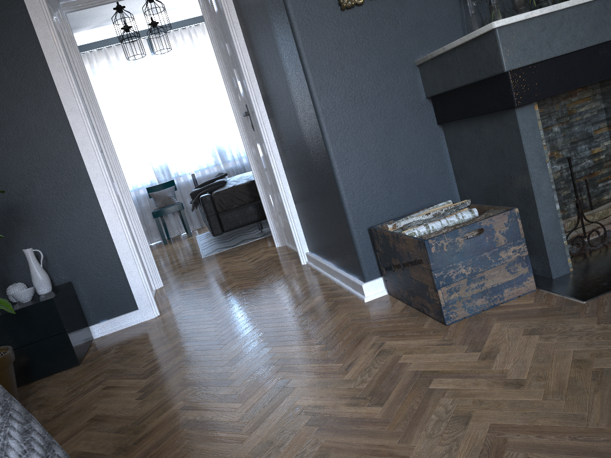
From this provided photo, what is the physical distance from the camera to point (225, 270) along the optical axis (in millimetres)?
4133

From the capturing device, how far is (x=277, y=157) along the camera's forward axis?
3385 mm

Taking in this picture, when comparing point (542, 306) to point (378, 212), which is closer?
point (542, 306)

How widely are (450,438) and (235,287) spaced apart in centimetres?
235

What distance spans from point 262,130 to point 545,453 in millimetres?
2641

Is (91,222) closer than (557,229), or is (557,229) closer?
(557,229)

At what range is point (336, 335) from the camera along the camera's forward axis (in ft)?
6.98

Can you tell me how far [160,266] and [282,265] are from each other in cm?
208

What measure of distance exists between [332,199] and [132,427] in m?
1.30

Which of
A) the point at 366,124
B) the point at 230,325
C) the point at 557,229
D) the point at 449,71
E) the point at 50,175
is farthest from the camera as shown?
the point at 50,175

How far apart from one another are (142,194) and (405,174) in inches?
232

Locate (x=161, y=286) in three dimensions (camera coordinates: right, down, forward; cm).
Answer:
(-116, 40, 426)

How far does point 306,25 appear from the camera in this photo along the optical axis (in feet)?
7.38

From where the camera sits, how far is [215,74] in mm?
7622

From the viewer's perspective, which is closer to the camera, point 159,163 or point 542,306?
point 542,306

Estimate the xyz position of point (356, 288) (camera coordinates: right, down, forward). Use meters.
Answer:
(0.24, 0.25, 2.53)

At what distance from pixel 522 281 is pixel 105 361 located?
6.71ft

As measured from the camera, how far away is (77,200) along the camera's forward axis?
3.17 m

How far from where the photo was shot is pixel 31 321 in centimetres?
269

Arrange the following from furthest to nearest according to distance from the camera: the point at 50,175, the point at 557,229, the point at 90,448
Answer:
the point at 50,175 > the point at 557,229 > the point at 90,448

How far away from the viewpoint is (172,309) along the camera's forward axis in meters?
3.38

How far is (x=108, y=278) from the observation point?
10.7 ft

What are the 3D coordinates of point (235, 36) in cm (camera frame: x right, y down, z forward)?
(-43, -124, 326)
